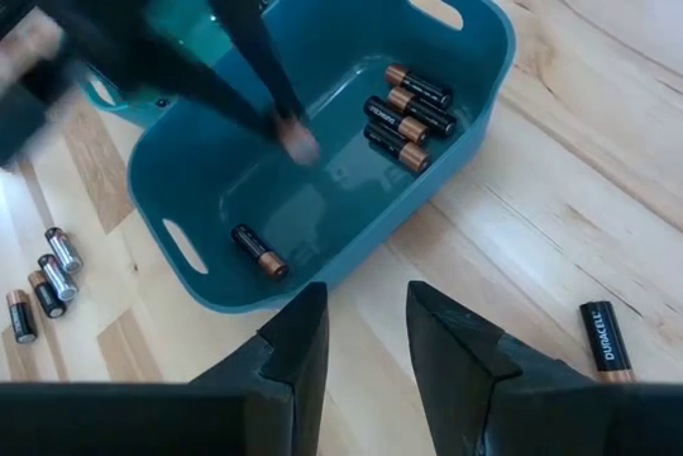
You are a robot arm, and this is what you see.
Suppose a hand passes sideways just in front of the lens, blocking the dark Duracell battery @ (611, 356) earlier than the silver battery @ (62, 284). From which side, right or left, did it enter?
Answer: right
If a hand at the photo's centre retreats from the silver battery @ (62, 284), does it go right or left?
Answer: right
Would a student be correct in claiming the camera is closer to the dark Duracell battery @ (611, 356) than to the silver battery @ (62, 284)?
Answer: yes
Advising a photographer using on-camera flash on two matching objects: which risks being overexposed, the dark Duracell battery @ (611, 356) or the silver battery @ (62, 284)?
Answer: the dark Duracell battery
